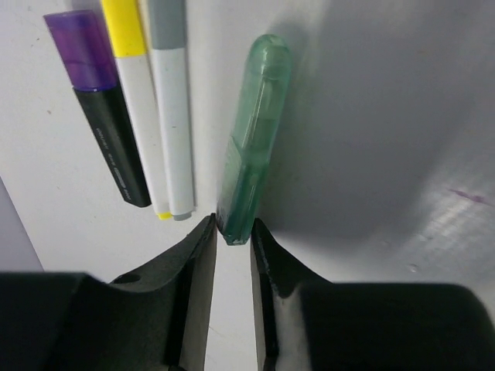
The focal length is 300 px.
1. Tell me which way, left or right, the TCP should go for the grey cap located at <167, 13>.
left
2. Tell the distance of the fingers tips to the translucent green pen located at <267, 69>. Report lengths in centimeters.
7.8 centimeters
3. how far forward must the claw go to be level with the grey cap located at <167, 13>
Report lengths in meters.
0.038 meters
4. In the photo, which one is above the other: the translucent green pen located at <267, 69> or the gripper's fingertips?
the translucent green pen located at <267, 69>
